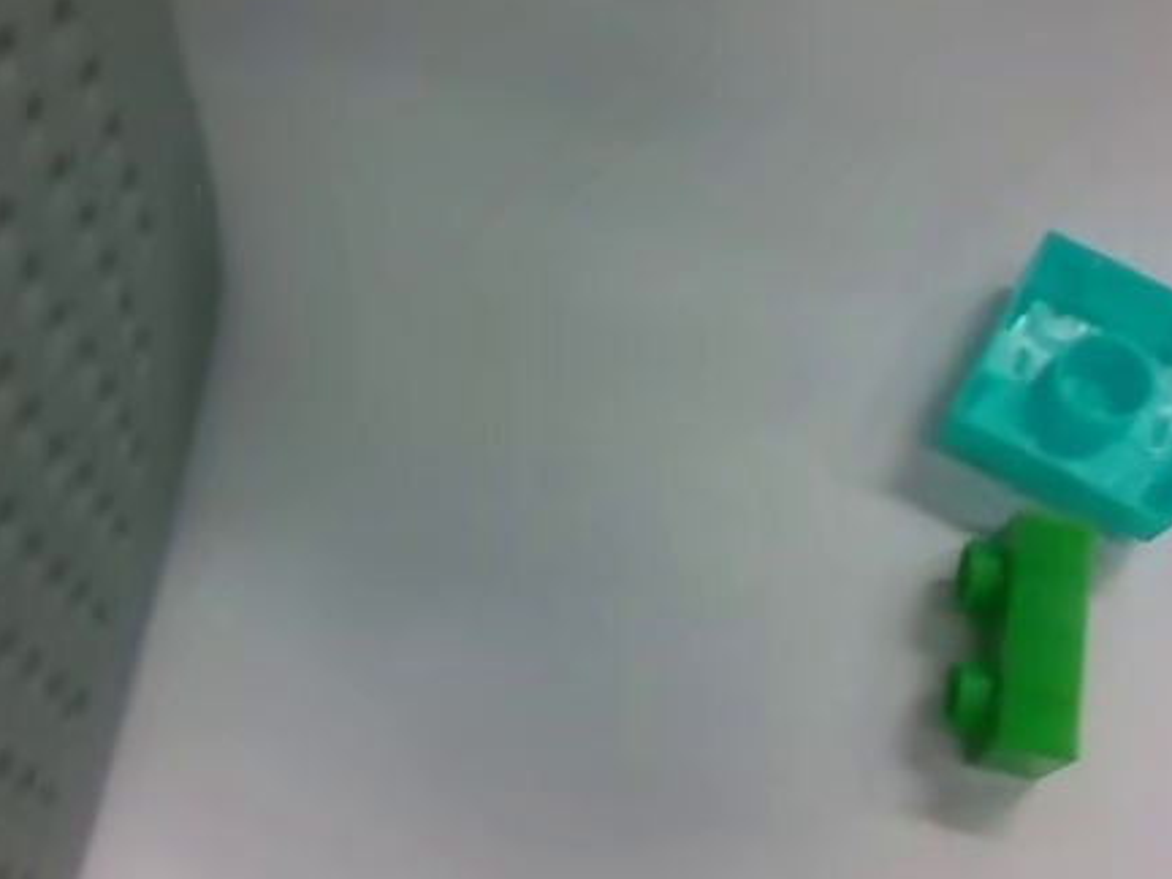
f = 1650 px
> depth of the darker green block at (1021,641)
0.209 meters.
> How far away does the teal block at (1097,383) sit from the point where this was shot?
0.226 meters.
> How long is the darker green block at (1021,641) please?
0.034 meters.
